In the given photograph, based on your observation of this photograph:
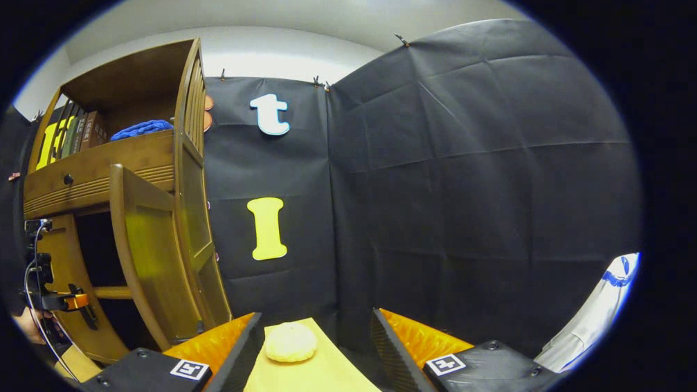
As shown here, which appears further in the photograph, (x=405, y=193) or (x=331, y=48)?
(x=331, y=48)

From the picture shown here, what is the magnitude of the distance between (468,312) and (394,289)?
0.349 meters

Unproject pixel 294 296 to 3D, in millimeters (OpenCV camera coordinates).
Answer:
(-267, 594, 1017)

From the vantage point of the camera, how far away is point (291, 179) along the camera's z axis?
3.599 ft

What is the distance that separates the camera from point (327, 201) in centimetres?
121.0

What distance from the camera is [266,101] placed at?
1.059 metres

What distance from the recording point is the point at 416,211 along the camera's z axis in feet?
2.627

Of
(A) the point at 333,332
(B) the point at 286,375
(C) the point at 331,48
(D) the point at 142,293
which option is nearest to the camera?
(D) the point at 142,293

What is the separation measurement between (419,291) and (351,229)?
47.9 centimetres

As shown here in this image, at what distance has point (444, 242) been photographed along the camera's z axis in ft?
2.293

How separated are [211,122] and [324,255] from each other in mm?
983

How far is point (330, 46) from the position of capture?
5.080ft

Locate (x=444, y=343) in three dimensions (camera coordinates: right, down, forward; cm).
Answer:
(5.4, 8.2, 8.2)

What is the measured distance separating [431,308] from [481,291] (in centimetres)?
22.3

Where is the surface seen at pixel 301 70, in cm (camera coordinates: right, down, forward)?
(-28.1, -100.2, 129.4)

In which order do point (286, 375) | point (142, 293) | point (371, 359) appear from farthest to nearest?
point (371, 359) > point (286, 375) > point (142, 293)

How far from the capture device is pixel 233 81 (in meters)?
0.991

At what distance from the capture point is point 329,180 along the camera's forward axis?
1.248m

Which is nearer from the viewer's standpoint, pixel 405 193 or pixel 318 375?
pixel 318 375

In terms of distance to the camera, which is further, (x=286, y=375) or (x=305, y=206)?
(x=305, y=206)

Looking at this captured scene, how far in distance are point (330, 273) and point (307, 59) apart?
1.674 meters

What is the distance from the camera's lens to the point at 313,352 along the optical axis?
538 mm

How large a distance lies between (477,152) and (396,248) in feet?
1.713
